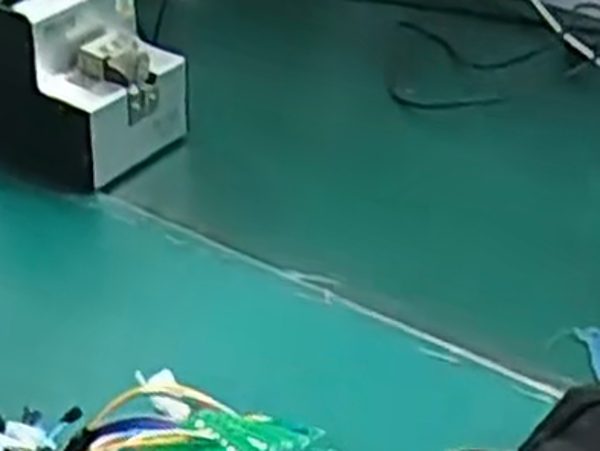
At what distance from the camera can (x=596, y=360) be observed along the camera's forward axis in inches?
31.91

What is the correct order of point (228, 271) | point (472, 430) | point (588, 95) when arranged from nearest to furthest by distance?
point (472, 430) < point (228, 271) < point (588, 95)

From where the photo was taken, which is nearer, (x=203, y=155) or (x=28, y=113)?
(x=28, y=113)

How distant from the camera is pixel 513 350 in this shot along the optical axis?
834 millimetres

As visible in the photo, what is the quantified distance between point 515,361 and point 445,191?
0.932ft

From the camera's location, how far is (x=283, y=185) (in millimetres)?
1073

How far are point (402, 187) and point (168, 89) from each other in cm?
23.7

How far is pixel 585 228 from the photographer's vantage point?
99.0 cm

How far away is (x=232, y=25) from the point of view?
121.3 centimetres

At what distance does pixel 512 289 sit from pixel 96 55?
1.365 ft

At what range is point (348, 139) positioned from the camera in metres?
1.107

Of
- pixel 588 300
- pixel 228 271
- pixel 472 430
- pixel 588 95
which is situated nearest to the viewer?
pixel 472 430

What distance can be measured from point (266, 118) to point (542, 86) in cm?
28.5

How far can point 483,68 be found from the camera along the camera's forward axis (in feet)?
3.855

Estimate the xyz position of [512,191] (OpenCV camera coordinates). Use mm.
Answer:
(195, -31, 1034)

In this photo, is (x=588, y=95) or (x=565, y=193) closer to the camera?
(x=565, y=193)

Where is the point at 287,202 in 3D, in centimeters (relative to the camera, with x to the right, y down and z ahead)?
(-1.2, -2.2, 106.7)

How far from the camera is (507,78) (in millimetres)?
1154

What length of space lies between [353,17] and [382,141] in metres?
0.228

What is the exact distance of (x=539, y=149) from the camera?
1068 mm

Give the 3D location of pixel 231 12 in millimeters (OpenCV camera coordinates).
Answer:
(-75, -232, 1232)

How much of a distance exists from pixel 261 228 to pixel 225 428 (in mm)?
531

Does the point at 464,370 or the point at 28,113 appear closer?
the point at 464,370
